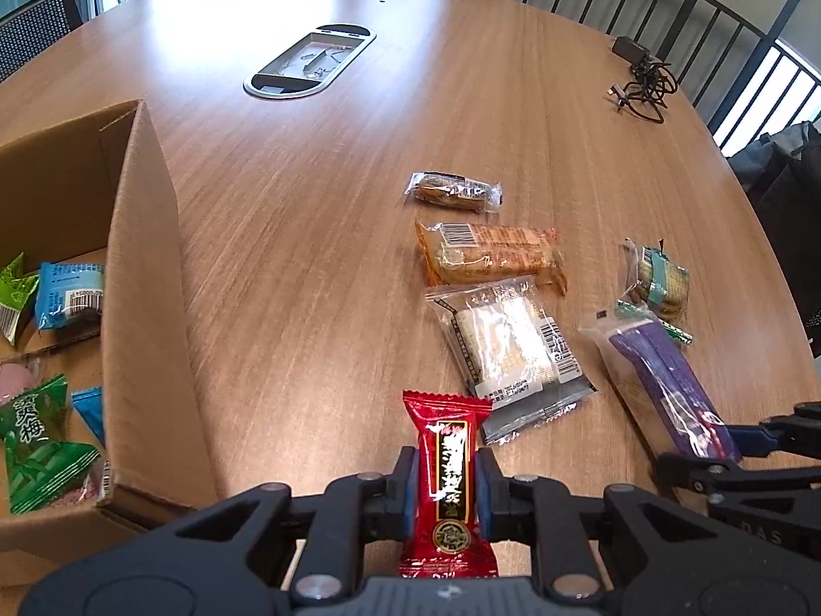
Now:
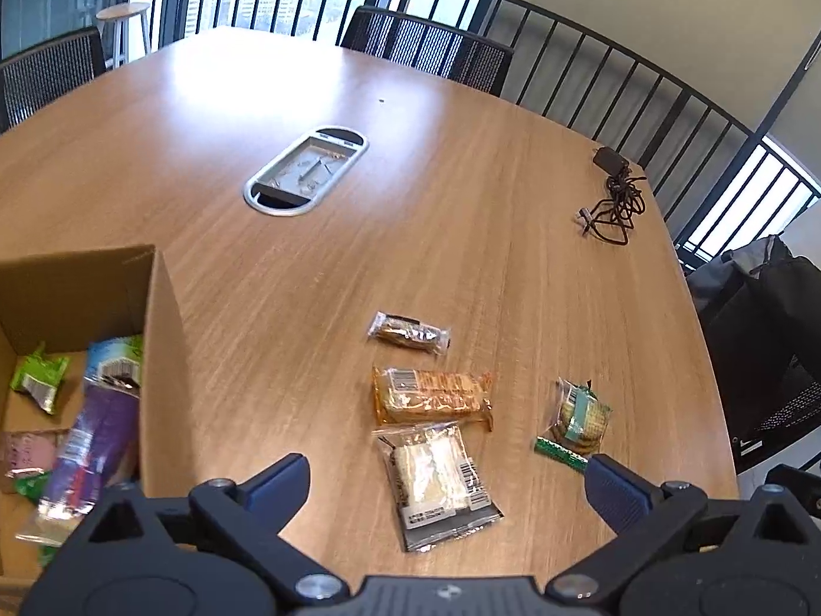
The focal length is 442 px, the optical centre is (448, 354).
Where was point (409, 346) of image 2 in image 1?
[454, 206]
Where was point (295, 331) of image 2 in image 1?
[317, 201]
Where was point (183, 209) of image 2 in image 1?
[177, 109]
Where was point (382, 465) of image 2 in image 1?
[441, 338]
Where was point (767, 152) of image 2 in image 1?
[781, 54]
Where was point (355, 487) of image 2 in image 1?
[410, 368]
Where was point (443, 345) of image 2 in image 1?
[494, 202]
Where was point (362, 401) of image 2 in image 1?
[407, 267]
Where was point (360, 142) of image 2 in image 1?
[366, 33]
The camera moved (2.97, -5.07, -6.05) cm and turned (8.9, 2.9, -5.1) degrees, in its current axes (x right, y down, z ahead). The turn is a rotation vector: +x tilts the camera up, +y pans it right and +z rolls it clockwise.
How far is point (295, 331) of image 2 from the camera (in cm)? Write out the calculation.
Match in image 1: (317, 201)
Lens distortion: too large to triangulate
Depth by eye ≈ 35.4 cm
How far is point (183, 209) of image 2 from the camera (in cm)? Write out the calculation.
Match in image 1: (177, 109)
Lens distortion: too large to triangulate
Depth by eye ≈ 39.6 cm
